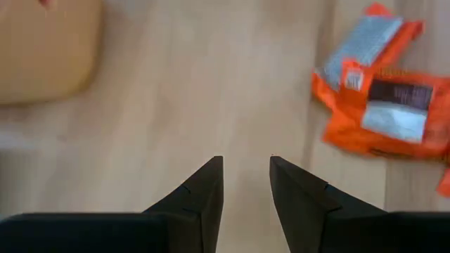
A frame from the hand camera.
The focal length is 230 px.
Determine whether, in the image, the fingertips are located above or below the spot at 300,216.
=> Above
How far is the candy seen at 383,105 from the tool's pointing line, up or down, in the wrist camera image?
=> Up by 0.026m
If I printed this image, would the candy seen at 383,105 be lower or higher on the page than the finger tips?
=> Higher
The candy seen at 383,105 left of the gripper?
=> No
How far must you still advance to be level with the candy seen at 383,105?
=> 0.021m
